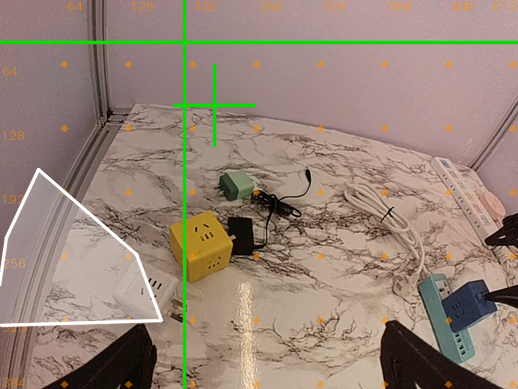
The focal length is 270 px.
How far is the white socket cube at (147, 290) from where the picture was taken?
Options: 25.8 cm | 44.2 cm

25.8 cm

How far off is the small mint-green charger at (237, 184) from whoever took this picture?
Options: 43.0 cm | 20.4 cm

43.0 cm

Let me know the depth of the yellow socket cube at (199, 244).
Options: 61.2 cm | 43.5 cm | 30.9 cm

30.9 cm

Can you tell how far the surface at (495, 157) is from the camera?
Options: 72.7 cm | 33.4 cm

72.7 cm

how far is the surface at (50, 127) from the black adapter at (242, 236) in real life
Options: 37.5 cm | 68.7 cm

37.5 cm

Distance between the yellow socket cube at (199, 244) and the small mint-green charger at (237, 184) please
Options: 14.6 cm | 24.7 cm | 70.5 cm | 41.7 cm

14.6 cm

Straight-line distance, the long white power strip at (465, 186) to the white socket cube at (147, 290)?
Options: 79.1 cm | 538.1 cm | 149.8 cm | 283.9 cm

79.1 cm

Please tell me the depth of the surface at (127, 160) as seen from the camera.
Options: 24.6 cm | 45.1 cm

45.1 cm

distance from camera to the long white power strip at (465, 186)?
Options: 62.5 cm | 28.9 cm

62.5 cm

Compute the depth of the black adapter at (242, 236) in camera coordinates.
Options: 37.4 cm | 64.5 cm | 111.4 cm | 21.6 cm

37.4 cm

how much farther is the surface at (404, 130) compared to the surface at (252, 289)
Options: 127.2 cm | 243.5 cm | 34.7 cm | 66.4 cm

34.7 cm

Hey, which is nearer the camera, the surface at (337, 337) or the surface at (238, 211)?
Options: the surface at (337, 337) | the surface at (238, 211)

the surface at (337, 337)

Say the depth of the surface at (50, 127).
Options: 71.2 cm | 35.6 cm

35.6 cm

